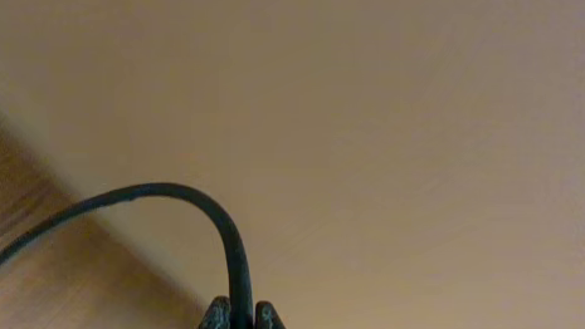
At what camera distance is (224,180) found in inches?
14.73

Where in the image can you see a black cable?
(227, 235)

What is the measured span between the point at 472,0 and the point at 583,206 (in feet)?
0.537

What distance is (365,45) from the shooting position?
0.934 ft

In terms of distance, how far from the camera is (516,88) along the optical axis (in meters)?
0.269

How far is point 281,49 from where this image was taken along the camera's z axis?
0.300m

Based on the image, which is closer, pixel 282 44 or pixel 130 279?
pixel 282 44

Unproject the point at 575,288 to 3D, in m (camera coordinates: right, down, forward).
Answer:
(0.221, 0.098, 0.342)

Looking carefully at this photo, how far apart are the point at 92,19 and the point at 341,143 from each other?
227 millimetres

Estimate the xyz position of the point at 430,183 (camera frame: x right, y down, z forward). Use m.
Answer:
(0.104, 0.015, 0.323)

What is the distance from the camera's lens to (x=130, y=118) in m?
0.364

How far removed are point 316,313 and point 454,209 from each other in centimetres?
19.1

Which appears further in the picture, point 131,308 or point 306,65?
point 131,308

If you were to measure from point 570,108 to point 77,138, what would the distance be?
405 millimetres

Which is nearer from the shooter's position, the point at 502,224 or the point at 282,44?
the point at 282,44

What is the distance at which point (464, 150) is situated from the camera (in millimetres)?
300

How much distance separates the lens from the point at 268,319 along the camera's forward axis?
0.079 m

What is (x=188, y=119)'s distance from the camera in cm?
35.0
